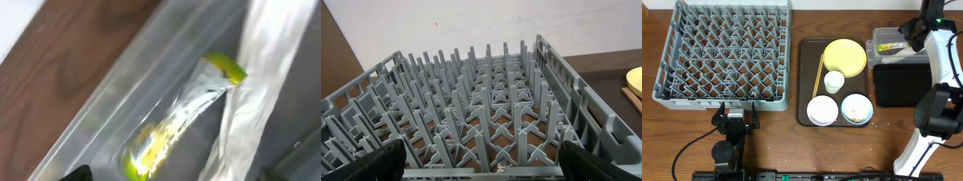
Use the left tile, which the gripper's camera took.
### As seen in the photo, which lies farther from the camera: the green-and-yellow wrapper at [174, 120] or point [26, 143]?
The farther one is point [26, 143].

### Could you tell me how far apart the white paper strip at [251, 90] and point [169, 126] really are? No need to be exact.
That's roughly 7 cm.

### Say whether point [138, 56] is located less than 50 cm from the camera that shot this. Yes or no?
yes

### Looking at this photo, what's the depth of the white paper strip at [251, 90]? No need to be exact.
Estimated at 19 cm.

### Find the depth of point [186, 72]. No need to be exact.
Roughly 23 cm from the viewpoint.

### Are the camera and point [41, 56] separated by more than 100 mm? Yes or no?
yes

